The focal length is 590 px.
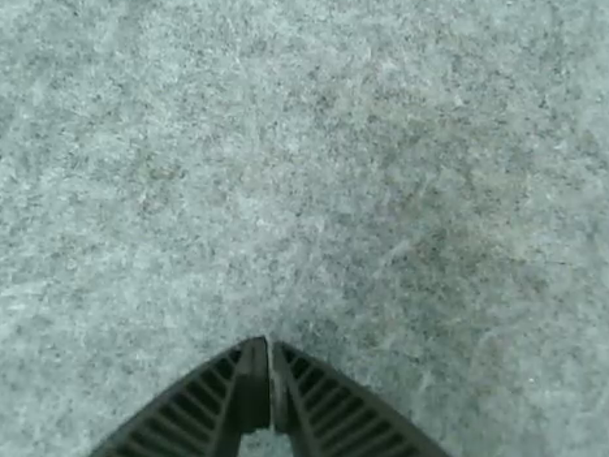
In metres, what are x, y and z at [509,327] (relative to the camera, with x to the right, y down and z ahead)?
(0.059, 0.028, 0.168)

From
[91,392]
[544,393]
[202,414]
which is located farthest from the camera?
[544,393]

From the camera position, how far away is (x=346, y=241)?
6.52 inches

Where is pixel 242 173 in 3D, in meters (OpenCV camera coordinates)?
(-0.017, -0.015, 0.165)

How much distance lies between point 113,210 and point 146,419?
0.070 meters

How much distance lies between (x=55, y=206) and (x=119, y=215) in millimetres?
16

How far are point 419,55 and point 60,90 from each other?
10.7 centimetres

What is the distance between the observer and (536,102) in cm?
19.1

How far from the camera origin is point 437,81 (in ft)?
0.611

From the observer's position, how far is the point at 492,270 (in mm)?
172

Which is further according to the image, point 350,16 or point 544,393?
point 350,16

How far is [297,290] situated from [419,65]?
8.2 centimetres

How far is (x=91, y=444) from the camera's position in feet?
0.453

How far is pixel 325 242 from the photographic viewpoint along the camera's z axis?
0.164 metres

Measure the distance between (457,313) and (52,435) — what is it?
0.360 ft

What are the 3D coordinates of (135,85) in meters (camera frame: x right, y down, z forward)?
(-0.047, -0.040, 0.166)

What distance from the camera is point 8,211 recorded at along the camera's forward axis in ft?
0.492

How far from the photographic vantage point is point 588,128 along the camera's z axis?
0.632 ft

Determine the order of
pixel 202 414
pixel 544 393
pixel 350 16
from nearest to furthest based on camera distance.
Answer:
pixel 202 414 → pixel 544 393 → pixel 350 16

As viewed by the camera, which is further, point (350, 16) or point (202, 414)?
point (350, 16)

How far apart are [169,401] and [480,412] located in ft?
0.301

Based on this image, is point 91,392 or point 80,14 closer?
point 91,392

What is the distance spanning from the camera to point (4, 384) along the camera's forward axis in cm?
13.8
